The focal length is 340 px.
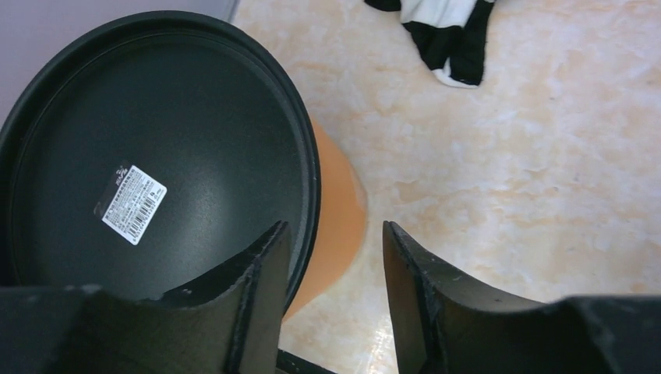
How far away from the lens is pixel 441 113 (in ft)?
1.401

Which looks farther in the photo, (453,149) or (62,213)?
(453,149)

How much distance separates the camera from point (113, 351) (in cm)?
3.9

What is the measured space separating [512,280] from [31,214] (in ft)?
1.478

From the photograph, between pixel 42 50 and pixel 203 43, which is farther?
pixel 42 50

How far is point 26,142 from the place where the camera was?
0.235 meters

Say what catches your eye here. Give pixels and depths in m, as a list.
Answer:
- barcode sticker (131, 204): 0.210 m

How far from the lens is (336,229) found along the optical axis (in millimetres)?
263

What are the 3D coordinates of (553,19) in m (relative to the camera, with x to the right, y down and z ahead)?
(0.268, -0.208, 0.412)

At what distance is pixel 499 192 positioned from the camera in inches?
15.77

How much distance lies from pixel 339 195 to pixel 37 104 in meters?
0.222

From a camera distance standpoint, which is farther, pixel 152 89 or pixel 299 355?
pixel 299 355

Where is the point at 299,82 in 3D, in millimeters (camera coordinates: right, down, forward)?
(-51, -148, 476)

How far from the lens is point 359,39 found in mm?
465

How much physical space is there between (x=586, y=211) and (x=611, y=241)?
0.130ft

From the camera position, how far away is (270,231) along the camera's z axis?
0.134 meters

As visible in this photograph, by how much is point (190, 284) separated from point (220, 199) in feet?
0.389

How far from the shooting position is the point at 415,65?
442 mm
